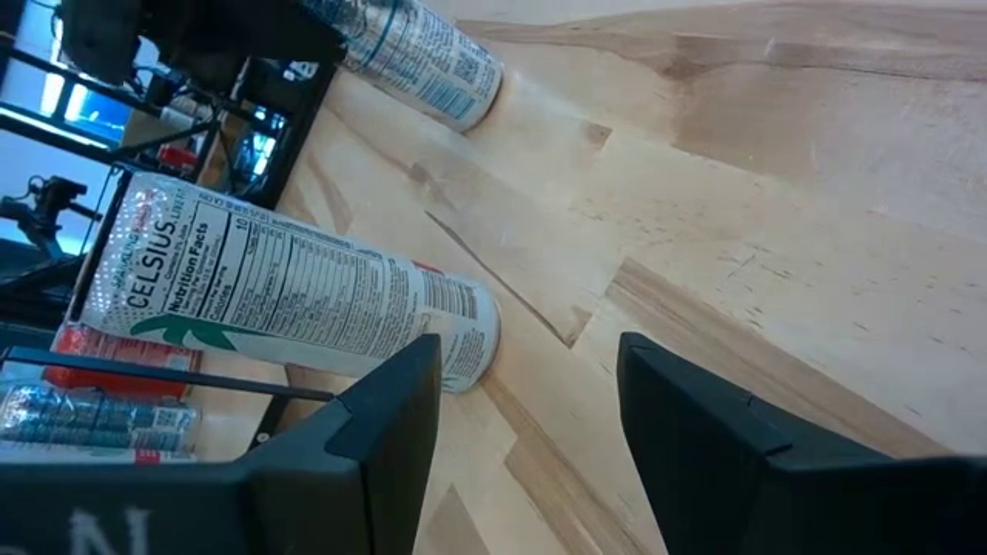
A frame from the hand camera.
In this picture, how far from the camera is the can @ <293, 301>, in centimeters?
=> Roughly 18.0cm.
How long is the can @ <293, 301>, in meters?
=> Roughly 0.153m.
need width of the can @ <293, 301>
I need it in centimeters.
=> Roughly 5.3cm.
